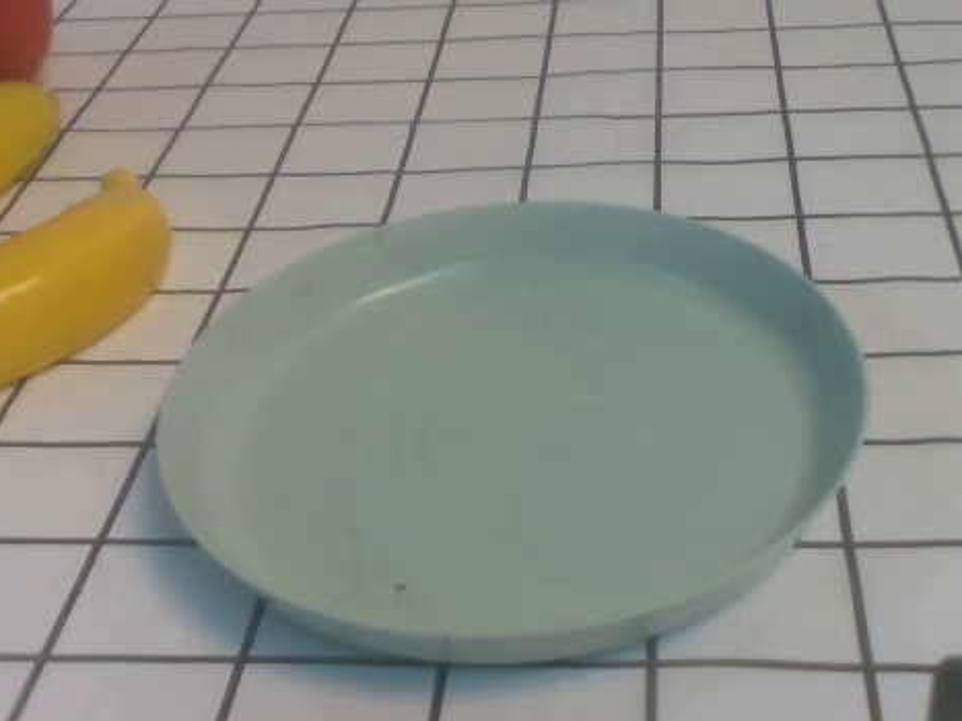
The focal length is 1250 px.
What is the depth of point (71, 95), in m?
0.58
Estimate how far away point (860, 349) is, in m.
0.36
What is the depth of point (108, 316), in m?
0.42
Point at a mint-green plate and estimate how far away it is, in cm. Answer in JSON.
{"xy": [493, 433], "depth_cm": 36.8}
